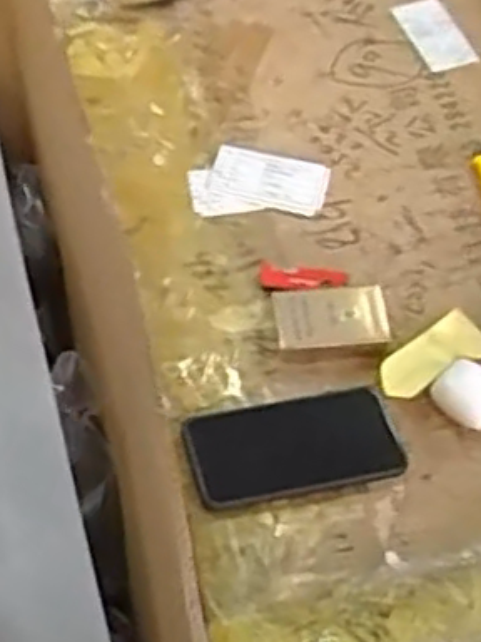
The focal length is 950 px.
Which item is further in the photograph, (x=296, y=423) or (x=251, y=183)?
(x=251, y=183)

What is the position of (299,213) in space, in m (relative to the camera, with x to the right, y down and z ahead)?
(0.051, -0.092, 0.866)

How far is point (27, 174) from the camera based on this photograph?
3.347 feet

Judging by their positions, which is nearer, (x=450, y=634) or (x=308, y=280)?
(x=450, y=634)

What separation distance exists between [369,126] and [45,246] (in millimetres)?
339

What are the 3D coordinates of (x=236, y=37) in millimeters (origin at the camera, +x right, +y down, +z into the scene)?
(-7, -273, 980)

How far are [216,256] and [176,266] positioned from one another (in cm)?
3.6

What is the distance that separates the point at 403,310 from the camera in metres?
0.81

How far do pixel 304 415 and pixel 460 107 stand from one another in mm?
358

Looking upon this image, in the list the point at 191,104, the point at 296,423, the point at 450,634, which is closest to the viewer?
the point at 450,634

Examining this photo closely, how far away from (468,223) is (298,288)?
16.8 cm

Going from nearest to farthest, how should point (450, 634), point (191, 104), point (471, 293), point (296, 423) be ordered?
1. point (450, 634)
2. point (296, 423)
3. point (471, 293)
4. point (191, 104)

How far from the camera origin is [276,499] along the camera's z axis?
2.313 feet

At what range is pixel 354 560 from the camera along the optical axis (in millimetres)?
686

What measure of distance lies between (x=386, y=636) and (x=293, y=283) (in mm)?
302

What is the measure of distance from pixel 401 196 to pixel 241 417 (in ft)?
0.90

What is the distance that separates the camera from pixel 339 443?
741 millimetres

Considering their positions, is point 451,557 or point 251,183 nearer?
point 451,557

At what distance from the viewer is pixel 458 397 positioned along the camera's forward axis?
747 mm

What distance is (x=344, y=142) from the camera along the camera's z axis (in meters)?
0.92

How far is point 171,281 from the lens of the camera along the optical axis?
0.81 metres

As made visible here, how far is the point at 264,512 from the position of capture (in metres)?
0.70

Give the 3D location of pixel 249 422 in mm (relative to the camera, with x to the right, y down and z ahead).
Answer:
(7, 79, 737)
